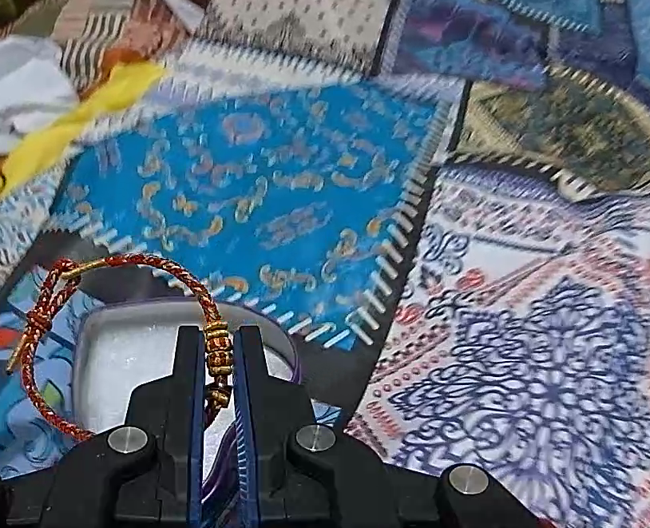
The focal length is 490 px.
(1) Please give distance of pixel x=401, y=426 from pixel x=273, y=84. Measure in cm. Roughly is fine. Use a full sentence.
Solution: The vector from pixel x=401, y=426 to pixel x=273, y=84 has a length of 41 cm.
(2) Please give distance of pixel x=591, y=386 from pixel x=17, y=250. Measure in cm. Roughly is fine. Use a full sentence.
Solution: The vector from pixel x=591, y=386 to pixel x=17, y=250 has a length of 33 cm.
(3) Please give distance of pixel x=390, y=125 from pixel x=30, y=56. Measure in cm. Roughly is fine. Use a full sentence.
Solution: The vector from pixel x=390, y=125 to pixel x=30, y=56 has a length of 77 cm.
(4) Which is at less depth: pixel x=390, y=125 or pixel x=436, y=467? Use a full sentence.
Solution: Comparing pixel x=390, y=125 with pixel x=436, y=467, the nearer to the camera is pixel x=436, y=467.
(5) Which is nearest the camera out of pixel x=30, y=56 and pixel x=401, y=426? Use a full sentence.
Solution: Depth-wise, of pixel x=30, y=56 and pixel x=401, y=426, the nearer is pixel x=401, y=426.
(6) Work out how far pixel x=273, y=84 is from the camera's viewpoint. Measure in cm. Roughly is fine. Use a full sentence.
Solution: Pixel x=273, y=84 has a depth from the camera of 50 cm.
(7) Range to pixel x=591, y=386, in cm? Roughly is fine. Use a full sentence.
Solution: Measured from the camera, pixel x=591, y=386 is 18 cm away.
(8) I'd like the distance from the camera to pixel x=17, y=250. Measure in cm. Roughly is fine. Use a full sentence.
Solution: Measured from the camera, pixel x=17, y=250 is 28 cm away.
